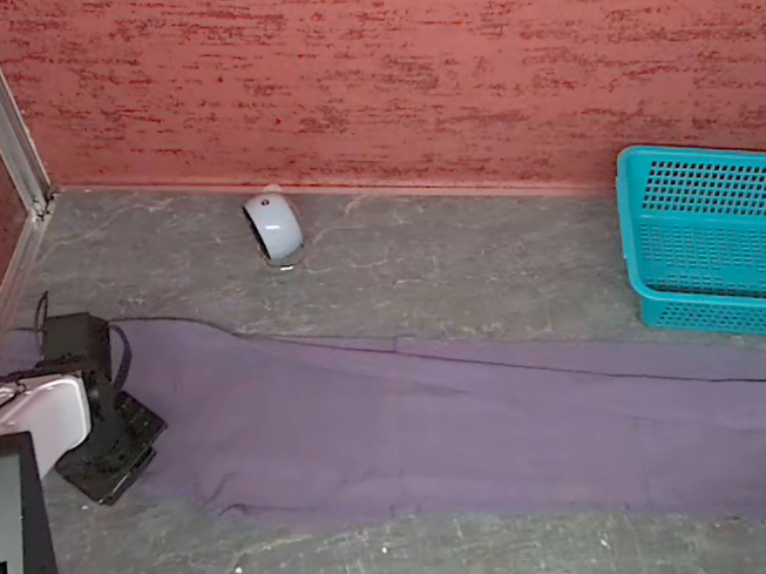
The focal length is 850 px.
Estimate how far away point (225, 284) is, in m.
1.13
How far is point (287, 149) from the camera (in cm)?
121.7
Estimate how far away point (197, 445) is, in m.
0.97
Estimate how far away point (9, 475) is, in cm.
49.2
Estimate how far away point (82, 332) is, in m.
0.79
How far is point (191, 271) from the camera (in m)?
1.16
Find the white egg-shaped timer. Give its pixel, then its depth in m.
(271, 217), 1.089 m
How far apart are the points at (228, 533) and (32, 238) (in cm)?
58.9
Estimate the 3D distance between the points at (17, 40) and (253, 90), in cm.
30.1
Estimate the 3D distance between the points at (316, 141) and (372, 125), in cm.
8.7
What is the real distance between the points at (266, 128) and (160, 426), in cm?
47.6
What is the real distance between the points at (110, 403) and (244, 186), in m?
0.57
